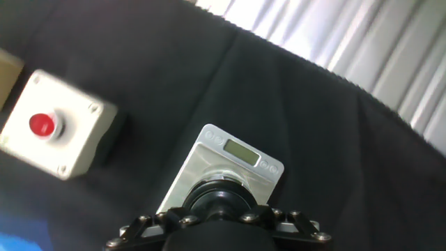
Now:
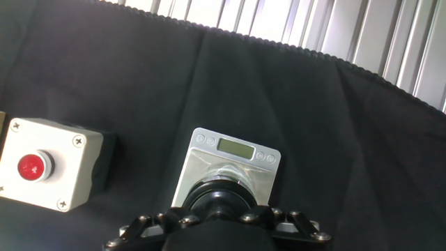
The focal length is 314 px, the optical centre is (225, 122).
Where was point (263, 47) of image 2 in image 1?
[290, 61]
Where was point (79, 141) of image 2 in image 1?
[94, 109]
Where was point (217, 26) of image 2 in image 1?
[252, 30]
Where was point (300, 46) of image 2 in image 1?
[326, 68]
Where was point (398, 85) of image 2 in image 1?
[412, 127]
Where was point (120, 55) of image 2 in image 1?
[149, 36]
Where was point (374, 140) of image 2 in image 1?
[377, 175]
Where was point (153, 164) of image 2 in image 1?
[157, 150]
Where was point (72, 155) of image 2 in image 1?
[85, 121]
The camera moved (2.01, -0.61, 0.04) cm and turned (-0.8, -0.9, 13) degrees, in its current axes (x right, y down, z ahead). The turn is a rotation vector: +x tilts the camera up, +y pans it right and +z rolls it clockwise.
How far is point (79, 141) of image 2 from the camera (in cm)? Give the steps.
In image 1: (94, 109)
Lens distortion: small
With the camera's turn undone = (94, 109) rotated by (0.8, 0.9, -13) degrees = (100, 134)
Shift in x = 100 - 79 = 21 px
Pixels from centre = 100 - 225 = -125 px
Depth = (focal length * move right - pixels from centre * move ahead) / shift = (314 * 2.01 - (-125) * 0.04) / 21 = (631.14 - (-5)) / 21 = 636.14 / 21 = 30.3 cm
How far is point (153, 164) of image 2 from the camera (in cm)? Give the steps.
In image 1: (157, 150)
Lens distortion: small
With the camera's turn undone = (157, 150) rotated by (0.8, 0.9, -13) degrees = (170, 159)
Shift in x = 170 - 153 = 17 px
Pixels from centre = 170 - 225 = -55 px
Depth = (focal length * move right - pixels from centre * move ahead) / shift = (314 * 2.01 - (-55) * 0.04) / 17 = (631.14 - (-2.2)) / 17 = 633.34 / 17 = 37.3 cm
